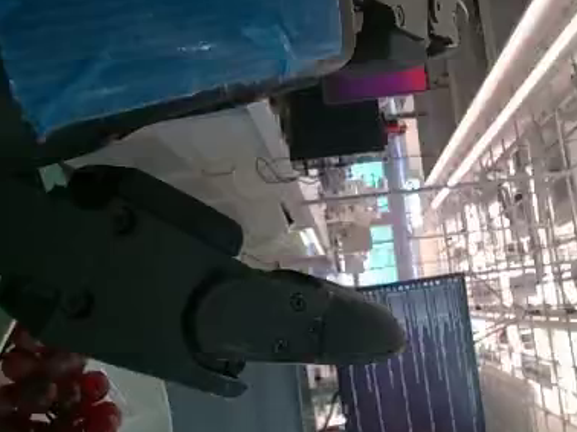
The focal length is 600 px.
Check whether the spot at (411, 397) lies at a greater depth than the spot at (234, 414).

yes

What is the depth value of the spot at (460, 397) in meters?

1.42 m

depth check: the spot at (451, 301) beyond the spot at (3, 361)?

yes

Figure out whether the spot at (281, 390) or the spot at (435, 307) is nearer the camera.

the spot at (281, 390)

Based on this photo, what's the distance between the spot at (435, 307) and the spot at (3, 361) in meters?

1.21 m

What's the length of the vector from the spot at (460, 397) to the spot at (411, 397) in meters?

0.12 m

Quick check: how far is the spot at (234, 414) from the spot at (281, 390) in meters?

0.10 m

